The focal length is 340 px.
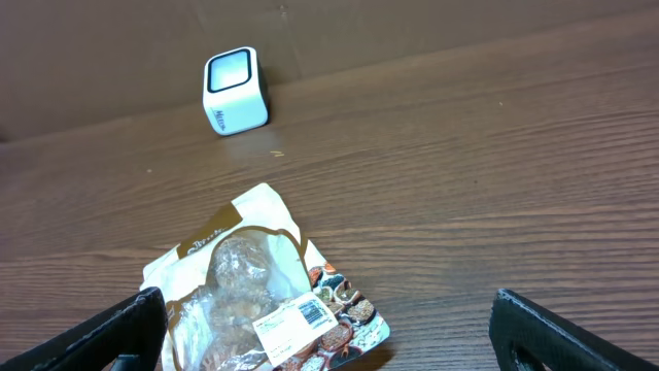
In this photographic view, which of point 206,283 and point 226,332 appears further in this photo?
point 206,283

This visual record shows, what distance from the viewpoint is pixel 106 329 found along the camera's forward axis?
0.231 feet

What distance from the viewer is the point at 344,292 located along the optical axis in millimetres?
235

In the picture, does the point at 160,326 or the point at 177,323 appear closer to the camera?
the point at 160,326

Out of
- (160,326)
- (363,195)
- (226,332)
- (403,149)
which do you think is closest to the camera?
(160,326)

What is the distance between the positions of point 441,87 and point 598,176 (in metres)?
0.230

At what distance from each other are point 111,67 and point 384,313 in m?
0.715

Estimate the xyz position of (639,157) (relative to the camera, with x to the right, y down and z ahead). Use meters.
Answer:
(0.273, -0.023, 0.289)

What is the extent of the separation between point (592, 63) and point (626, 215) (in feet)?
0.823

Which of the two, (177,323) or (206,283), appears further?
(206,283)

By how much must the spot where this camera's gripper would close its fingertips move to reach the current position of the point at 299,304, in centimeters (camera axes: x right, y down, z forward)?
(-1.9, 5.0, 14.1)

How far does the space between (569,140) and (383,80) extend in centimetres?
27.5

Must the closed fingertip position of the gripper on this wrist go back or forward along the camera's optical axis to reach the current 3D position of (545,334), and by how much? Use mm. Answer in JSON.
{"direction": "back", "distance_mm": 24}

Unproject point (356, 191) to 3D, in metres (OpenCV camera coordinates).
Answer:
(0.032, 0.007, 0.352)

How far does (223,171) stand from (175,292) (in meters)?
0.202

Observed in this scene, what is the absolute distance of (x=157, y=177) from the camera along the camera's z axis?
0.486 meters

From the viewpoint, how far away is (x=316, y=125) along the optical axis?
18.72 inches

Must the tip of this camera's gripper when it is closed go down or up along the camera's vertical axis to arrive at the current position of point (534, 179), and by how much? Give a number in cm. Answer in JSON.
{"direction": "up", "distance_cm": 3.9}

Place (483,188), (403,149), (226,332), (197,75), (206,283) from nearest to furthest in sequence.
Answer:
(226,332) < (206,283) < (483,188) < (403,149) < (197,75)

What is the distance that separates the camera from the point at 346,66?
1.948ft

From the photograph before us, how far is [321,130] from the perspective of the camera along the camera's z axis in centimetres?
45.9

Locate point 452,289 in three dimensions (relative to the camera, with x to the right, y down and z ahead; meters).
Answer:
(0.093, 0.078, 0.247)

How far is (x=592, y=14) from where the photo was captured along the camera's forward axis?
0.484 metres

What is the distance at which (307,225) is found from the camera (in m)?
0.333

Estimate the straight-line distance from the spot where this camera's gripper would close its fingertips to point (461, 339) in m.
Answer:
0.169

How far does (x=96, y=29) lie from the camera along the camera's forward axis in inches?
24.26

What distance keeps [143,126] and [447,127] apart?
22.25 inches
